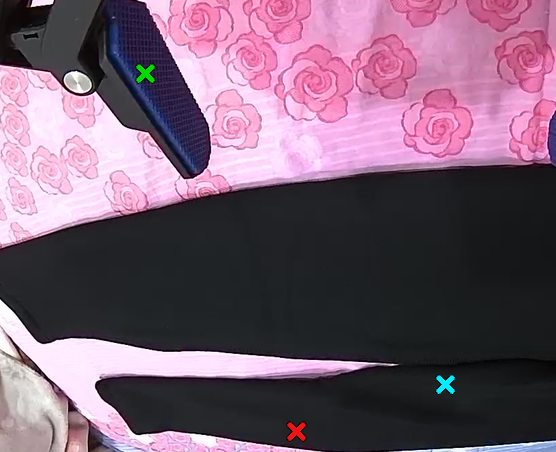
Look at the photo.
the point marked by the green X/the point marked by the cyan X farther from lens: The point marked by the cyan X.
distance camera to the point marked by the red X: 40.4 centimeters.
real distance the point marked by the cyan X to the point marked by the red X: 19.1 centimeters.
